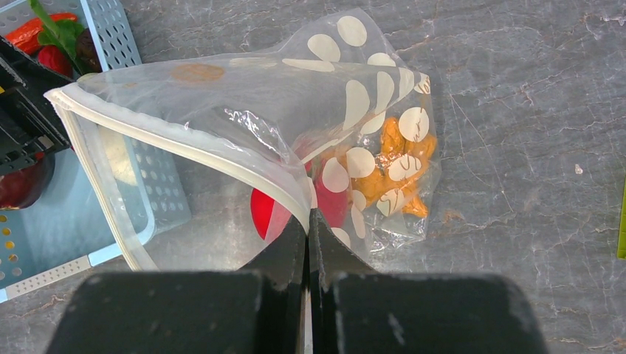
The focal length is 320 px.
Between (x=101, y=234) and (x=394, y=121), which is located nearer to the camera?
(x=394, y=121)

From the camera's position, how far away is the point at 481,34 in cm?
31.5

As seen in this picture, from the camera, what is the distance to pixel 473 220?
0.996ft

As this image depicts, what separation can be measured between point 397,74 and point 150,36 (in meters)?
0.277

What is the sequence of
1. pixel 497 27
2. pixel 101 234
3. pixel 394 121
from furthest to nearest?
pixel 101 234
pixel 497 27
pixel 394 121

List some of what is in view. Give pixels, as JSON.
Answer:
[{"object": "zip-top bag", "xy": [221, 103]}]

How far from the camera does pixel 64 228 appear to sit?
35.0 cm

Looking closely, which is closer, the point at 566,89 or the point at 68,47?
the point at 566,89

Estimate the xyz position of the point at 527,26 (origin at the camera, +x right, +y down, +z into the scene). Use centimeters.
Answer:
(21.3, -15.0, 31.1)

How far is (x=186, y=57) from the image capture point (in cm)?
35.2

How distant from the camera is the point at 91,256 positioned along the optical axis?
0.843ft

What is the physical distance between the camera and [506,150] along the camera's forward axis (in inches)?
11.99

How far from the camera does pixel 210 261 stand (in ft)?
1.087

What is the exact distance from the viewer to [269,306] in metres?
0.040

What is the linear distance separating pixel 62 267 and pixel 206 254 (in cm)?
12.0

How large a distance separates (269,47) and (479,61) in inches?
8.43

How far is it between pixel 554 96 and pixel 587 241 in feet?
0.456

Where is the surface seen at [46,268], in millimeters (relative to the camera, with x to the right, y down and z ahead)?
(-292, 99, 348)
